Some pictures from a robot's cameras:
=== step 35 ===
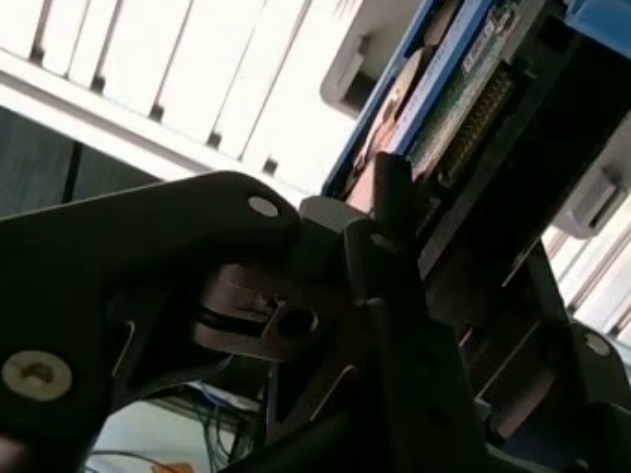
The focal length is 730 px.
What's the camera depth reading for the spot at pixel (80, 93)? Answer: 49.2 cm
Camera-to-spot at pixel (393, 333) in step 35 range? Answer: 9.3 cm
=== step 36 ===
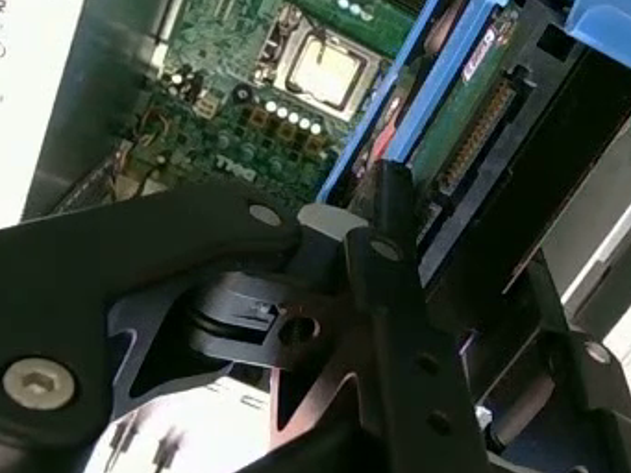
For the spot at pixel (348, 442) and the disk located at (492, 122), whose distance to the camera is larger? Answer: the disk located at (492, 122)
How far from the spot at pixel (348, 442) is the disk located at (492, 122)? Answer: 8.0 cm
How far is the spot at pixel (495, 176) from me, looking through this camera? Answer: 13.8 cm
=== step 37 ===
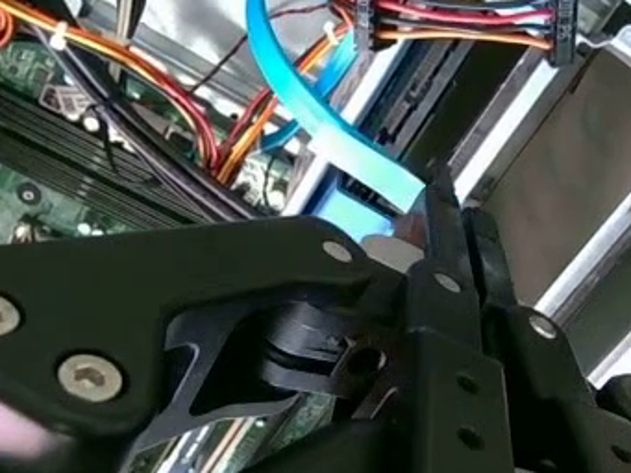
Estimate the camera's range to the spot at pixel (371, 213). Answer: 21.7 cm
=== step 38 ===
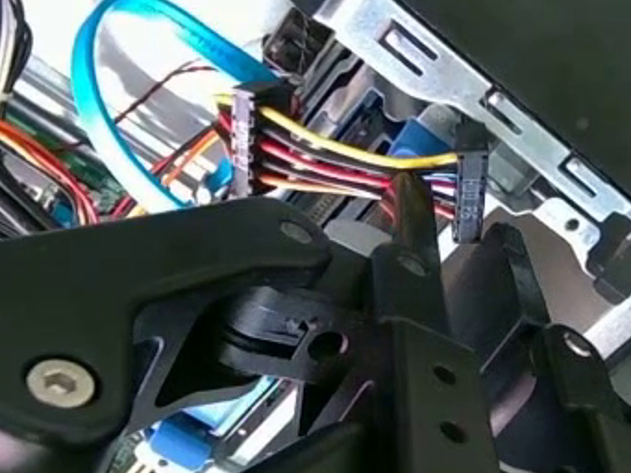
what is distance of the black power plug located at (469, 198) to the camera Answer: 15.0 cm
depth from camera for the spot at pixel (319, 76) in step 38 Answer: 22.9 cm
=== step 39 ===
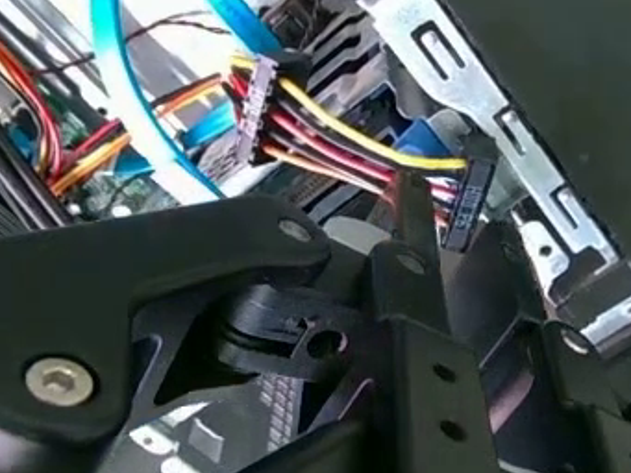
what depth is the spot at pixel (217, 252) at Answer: 9.8 cm
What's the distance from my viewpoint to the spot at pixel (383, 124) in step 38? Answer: 16.9 cm
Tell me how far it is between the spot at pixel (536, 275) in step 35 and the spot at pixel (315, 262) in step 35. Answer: 4.3 cm
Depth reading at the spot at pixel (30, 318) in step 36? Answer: 7.7 cm
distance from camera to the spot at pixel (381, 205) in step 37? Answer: 22.0 cm
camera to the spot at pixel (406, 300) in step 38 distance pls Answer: 10.7 cm
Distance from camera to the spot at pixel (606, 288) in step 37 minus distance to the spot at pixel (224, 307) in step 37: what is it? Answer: 11.0 cm
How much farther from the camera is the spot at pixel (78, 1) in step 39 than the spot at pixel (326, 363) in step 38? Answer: 20.3 cm
